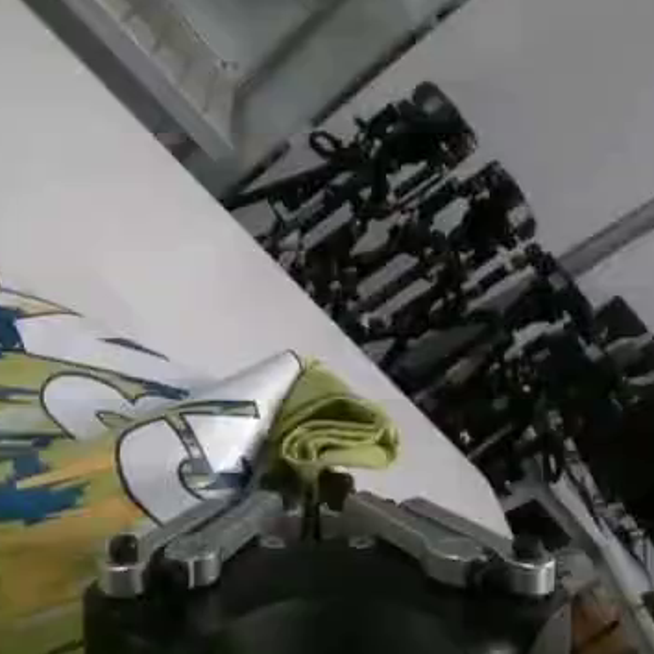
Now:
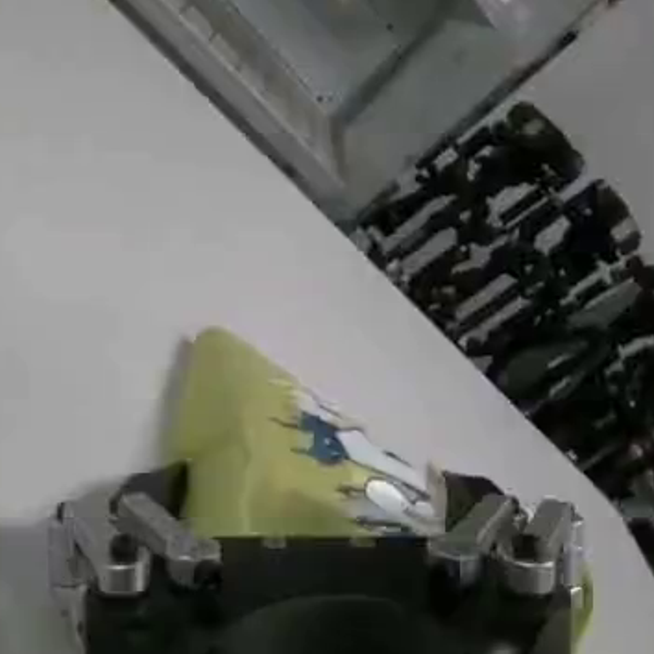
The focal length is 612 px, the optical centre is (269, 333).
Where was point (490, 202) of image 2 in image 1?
[389, 179]
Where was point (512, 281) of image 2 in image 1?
[413, 262]
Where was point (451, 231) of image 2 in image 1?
[347, 205]
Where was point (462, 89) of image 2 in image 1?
[355, 56]
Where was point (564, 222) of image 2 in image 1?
[462, 205]
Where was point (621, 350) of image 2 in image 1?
[516, 334]
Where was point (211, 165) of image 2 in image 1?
[18, 77]
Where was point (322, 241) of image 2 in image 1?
[163, 180]
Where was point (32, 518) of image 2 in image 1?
out of view
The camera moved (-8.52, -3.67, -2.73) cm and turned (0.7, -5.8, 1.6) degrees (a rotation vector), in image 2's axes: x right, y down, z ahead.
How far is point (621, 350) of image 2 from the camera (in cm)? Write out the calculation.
Same point in image 1: (516, 334)
Lens distortion: small
Corrected for the turn = (516, 334) rotated by (-0.7, 5.8, -1.6) degrees = (591, 334)
Disparity in x = 591 - 621 = -30 px
Pixels from centre = 591 - 269 = 322 px
Depth = (focal length · move right - pixels from centre · move ahead) / disparity = (612 · (-8.52) - 322 · (-2.73)) / (-30) = (-5214.24 - (-879.06)) / (-30) = -4335.18 / (-30) = 144.5 cm
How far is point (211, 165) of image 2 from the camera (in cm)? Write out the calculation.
Same point in image 1: (18, 77)
Lens distortion: small
Corrected for the turn = (18, 77) rotated by (-0.7, 5.8, -1.6) degrees = (82, 101)
Disparity in x = 82 - 211 = -129 px
Pixels from centre = 82 - 269 = -187 px
Depth = (focal length · move right - pixels from centre · move ahead) / disparity = (612 · (-8.52) - (-187) · (-2.73)) / (-129) = (-5214.24 - 510.51) / (-129) = -5724.75 / (-129) = 44.4 cm
